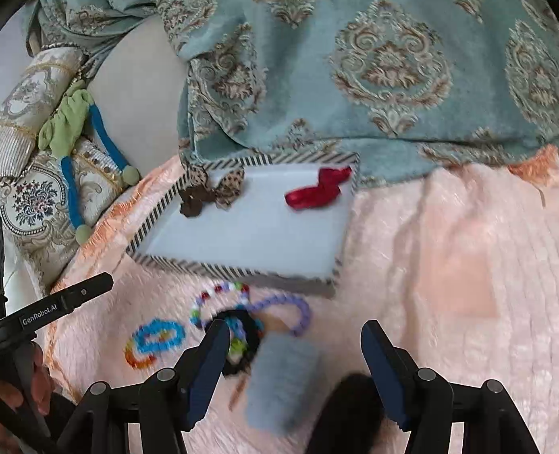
the spot at <290, 384> depth value:
0.15 m
the spot at <286, 395> depth value:
0.15 m
the spot at <337, 51> depth value:
0.34 m
the spot at <232, 215> depth value:
0.38 m
the spot at <301, 152> depth value:
0.43 m
